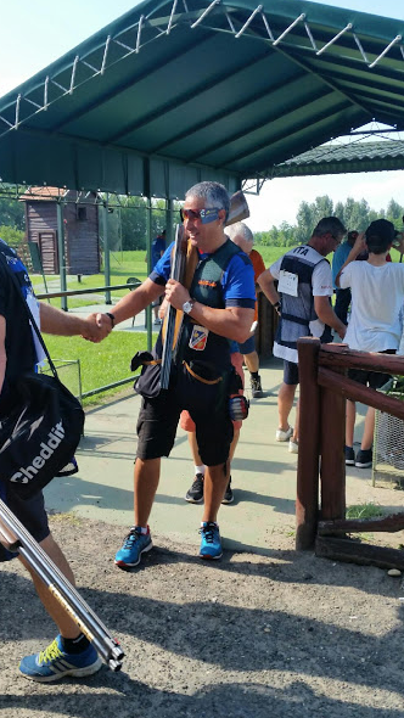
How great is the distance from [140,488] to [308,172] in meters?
16.7

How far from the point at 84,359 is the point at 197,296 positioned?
7.52 m

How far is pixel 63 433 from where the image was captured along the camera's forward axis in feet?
7.51

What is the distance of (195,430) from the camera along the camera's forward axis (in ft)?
11.3

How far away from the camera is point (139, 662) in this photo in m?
2.69

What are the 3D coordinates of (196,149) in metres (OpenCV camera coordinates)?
(-0.09, -3.29, 9.87)

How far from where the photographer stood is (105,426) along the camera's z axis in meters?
6.10

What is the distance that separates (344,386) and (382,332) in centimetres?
147

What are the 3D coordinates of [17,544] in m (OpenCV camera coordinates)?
(-0.58, 0.58, 1.97)

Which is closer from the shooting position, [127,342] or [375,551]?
[375,551]

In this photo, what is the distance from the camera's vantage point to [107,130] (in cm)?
795

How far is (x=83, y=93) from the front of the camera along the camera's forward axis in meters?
6.59

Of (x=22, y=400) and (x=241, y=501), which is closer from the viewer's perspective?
(x=22, y=400)

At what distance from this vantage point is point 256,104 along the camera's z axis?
8939mm

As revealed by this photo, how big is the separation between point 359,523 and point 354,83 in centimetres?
647

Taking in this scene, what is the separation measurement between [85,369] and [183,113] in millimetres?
3915

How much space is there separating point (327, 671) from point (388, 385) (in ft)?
8.25

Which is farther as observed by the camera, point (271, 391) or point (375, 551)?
point (271, 391)

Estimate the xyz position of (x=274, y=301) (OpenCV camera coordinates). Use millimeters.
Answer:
(621, -496, 5425)

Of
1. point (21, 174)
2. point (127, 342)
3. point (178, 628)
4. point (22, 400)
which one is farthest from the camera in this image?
point (127, 342)

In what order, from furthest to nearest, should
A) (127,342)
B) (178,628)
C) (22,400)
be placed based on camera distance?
(127,342)
(178,628)
(22,400)

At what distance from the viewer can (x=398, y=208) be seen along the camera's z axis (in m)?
58.2

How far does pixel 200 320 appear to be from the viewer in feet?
10.1
